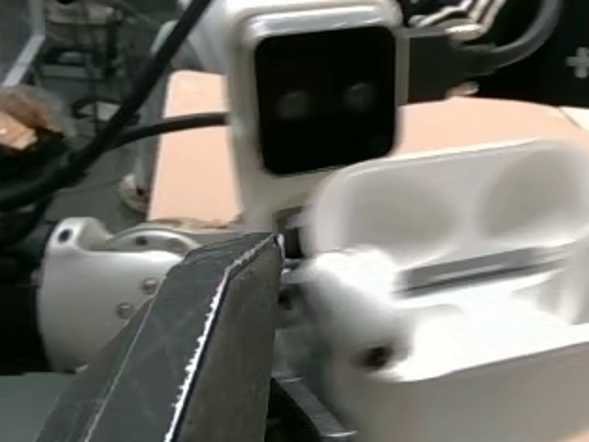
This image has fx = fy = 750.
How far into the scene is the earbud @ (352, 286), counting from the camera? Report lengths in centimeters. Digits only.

13.0

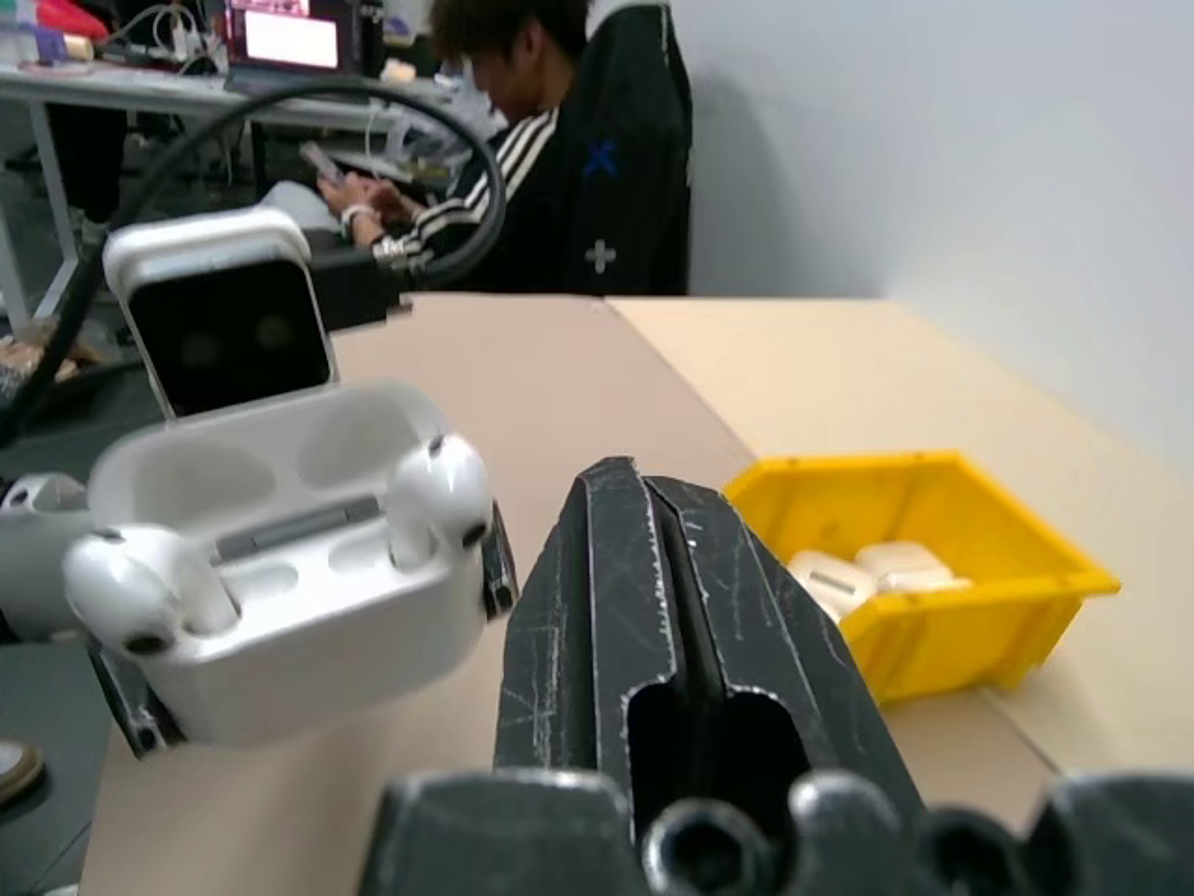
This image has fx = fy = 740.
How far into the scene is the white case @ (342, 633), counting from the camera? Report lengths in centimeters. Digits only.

12.5

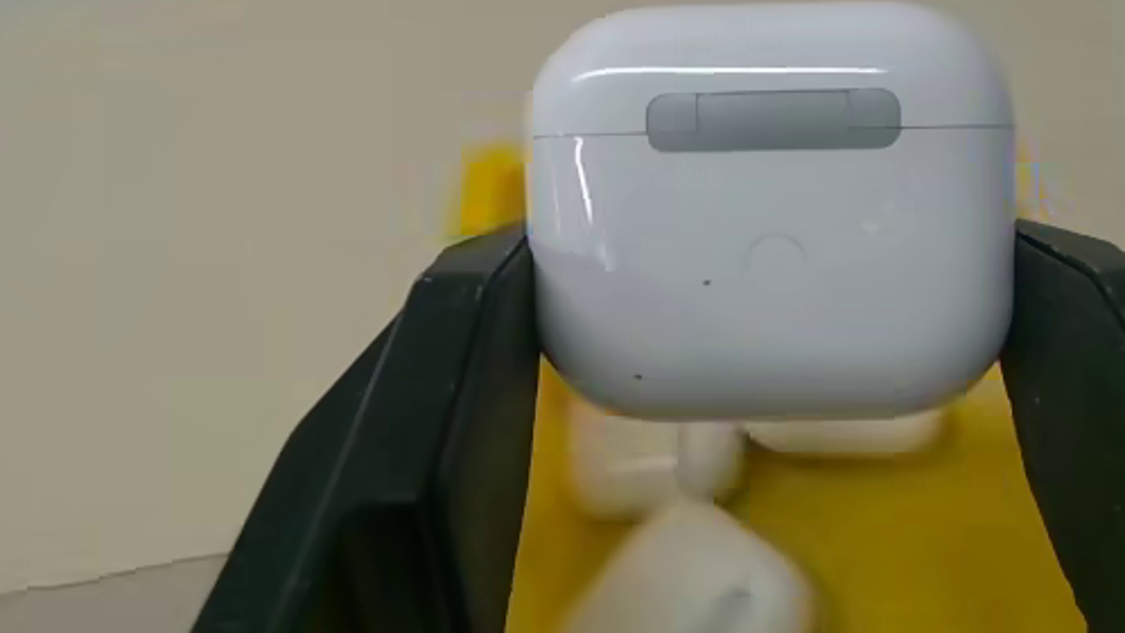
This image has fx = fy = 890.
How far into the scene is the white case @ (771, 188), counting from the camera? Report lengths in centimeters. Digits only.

8.7

